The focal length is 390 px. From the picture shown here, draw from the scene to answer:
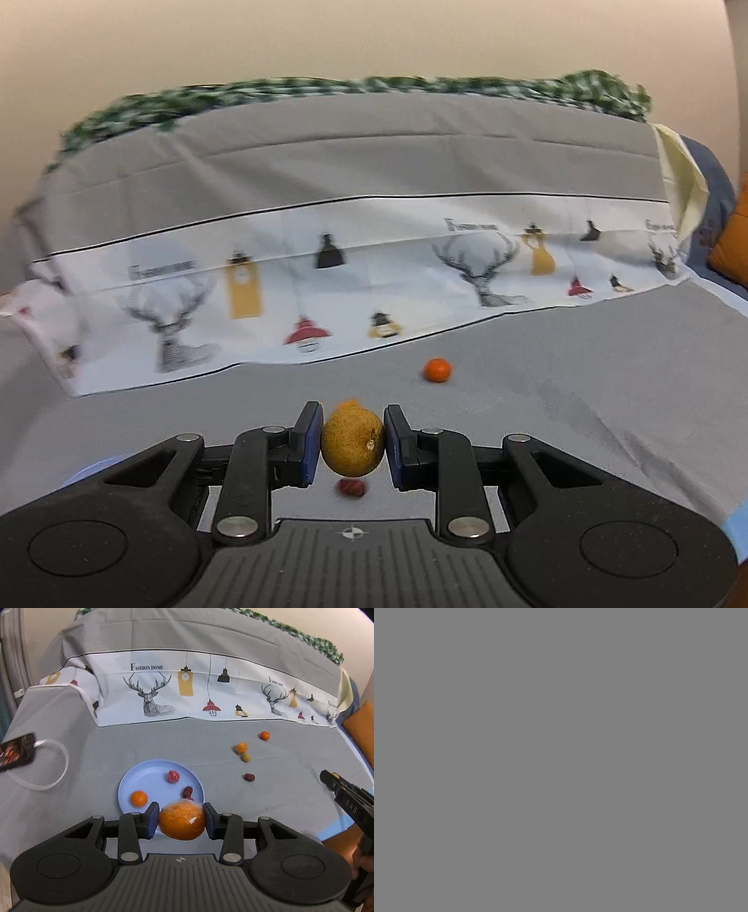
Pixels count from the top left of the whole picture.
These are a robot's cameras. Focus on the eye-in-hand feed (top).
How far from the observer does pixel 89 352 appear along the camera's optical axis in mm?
584

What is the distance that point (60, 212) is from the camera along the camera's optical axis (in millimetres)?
574

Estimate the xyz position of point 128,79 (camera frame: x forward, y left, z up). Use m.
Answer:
(0.666, 0.559, 0.533)

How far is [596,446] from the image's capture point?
0.396 metres

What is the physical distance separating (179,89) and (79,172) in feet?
0.920

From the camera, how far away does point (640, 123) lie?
0.815 m

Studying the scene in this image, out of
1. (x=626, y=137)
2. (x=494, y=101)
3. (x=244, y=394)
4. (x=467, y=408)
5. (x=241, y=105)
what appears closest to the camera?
(x=467, y=408)

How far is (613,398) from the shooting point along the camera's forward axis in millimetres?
470

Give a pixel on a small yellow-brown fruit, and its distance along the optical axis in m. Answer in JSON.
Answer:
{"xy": [351, 444], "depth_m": 0.119}

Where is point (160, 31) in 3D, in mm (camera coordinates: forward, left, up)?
(642, 479, 640)

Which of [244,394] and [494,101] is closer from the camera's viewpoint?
[244,394]

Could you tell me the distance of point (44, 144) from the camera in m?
0.657

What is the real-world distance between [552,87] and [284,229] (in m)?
0.756

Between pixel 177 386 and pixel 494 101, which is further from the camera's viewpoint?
pixel 494 101

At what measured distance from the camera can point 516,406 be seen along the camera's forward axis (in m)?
0.484

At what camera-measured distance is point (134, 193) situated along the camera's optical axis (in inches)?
24.53

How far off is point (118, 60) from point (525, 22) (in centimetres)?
102.3

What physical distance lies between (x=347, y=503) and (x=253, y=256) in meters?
0.475
